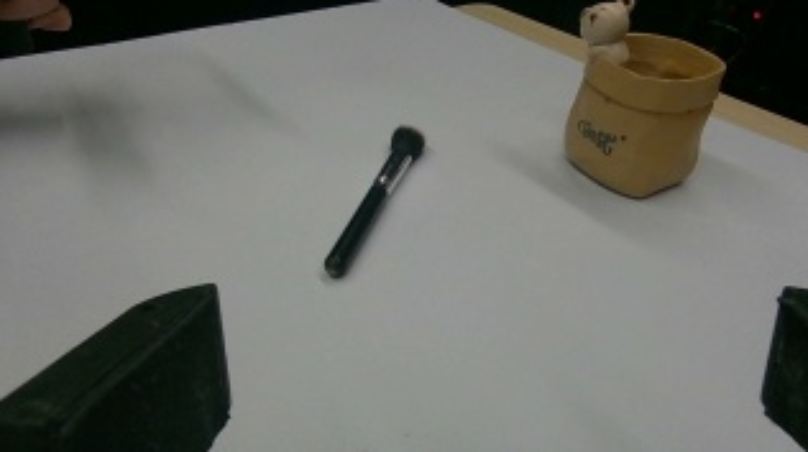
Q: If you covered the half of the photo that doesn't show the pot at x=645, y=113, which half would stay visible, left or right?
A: right
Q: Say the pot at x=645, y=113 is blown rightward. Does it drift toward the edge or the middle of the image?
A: the edge
